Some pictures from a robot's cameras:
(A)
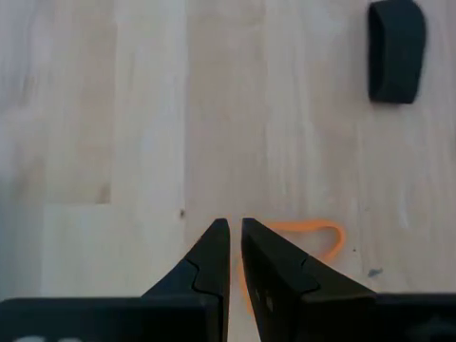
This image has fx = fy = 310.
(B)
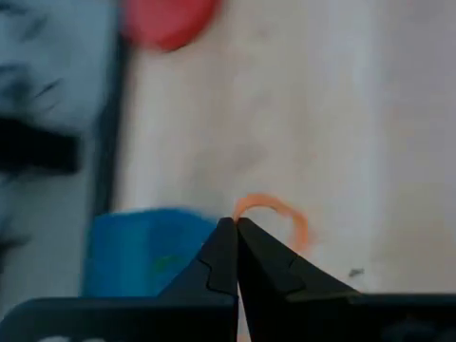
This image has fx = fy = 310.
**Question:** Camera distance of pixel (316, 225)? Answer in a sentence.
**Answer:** The z-distance from the camera to pixel (316, 225) is 26.9 cm.

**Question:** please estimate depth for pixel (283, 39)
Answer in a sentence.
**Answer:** The distance from the camera to pixel (283, 39) is 31.6 cm.

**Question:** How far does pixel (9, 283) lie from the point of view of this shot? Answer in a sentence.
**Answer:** Pixel (9, 283) is at a depth of 193.6 cm.

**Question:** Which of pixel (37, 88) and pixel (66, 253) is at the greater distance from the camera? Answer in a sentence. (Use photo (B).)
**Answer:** In terms of distance to the camera, between pixel (37, 88) and pixel (66, 253) the larger belongs to pixel (37, 88).

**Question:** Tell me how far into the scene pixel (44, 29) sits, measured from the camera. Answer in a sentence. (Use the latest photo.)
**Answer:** The depth of pixel (44, 29) is 229.0 cm.

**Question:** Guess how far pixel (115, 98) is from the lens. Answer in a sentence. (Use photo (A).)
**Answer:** In camera coordinates, pixel (115, 98) has a depth of 19.0 cm.

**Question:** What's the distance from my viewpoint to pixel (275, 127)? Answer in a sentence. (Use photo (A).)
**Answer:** The camera sees pixel (275, 127) at a depth of 17.5 cm.

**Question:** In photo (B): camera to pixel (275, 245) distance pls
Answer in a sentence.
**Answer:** Along the camera's viewing axis, pixel (275, 245) is 8.2 cm out.

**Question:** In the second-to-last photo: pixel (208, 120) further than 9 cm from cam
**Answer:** Yes

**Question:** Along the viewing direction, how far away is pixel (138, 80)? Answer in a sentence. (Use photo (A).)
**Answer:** The camera sees pixel (138, 80) at a depth of 18.9 cm.

